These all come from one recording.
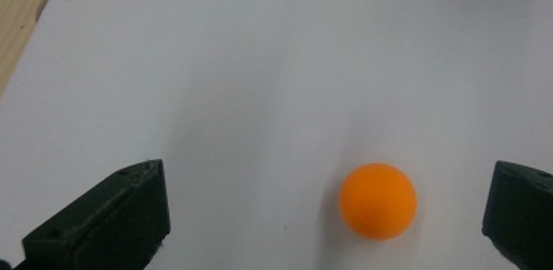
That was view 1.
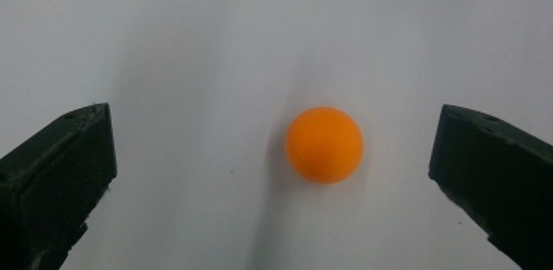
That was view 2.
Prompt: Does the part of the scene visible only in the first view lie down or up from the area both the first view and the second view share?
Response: up

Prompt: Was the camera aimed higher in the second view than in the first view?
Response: no

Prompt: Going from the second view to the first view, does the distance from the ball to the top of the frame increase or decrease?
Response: increase

